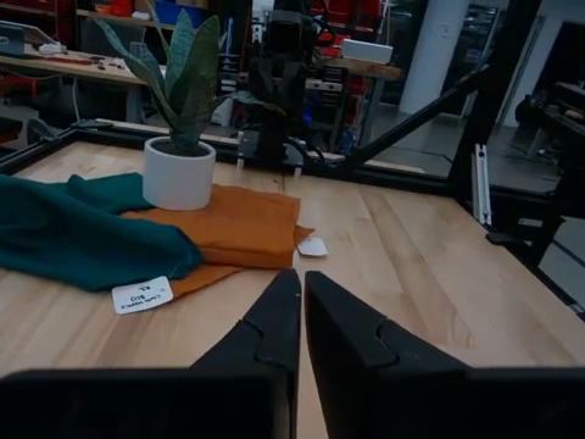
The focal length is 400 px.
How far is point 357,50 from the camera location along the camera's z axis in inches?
97.20

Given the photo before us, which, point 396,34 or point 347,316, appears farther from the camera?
point 396,34

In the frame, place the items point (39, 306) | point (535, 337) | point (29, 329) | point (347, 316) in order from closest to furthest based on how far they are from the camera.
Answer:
point (347, 316), point (29, 329), point (39, 306), point (535, 337)

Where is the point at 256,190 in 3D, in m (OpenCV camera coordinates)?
(-0.060, -0.047, 0.647)

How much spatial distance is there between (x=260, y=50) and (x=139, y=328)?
407mm

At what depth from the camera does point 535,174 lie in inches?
177.68

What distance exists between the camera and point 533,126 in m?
0.98

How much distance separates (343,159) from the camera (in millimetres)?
791

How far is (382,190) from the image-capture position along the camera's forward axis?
75.8 centimetres

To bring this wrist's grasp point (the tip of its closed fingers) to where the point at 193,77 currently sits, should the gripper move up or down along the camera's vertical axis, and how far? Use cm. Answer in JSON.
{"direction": "up", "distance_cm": 18.3}

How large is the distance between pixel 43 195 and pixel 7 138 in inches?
115.34

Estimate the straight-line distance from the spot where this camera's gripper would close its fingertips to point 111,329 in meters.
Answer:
0.26

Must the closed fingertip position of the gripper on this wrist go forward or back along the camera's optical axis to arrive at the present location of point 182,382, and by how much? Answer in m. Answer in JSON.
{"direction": "back", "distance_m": 0.076}

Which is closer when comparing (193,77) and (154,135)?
(193,77)

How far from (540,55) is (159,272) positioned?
6269 mm

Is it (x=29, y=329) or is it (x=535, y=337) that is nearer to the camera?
(x=29, y=329)

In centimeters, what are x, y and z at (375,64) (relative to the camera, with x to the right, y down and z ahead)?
(49.7, -93.1, 240.5)

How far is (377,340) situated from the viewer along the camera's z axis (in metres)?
0.07

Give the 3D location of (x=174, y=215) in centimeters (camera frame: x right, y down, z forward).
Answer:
(-15.3, -0.5, 50.3)

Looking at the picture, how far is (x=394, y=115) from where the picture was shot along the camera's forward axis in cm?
534.1

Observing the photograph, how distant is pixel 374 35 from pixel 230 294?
12.932 feet

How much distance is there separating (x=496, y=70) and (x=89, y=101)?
257.8 centimetres

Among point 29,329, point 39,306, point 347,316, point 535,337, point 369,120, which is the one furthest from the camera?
point 369,120

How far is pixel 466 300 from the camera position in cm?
45.5

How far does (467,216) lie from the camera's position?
2.339 ft

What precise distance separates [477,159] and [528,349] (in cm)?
43.4

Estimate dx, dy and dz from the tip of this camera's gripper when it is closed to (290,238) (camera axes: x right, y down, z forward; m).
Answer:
(-0.005, 0.002, 0.351)
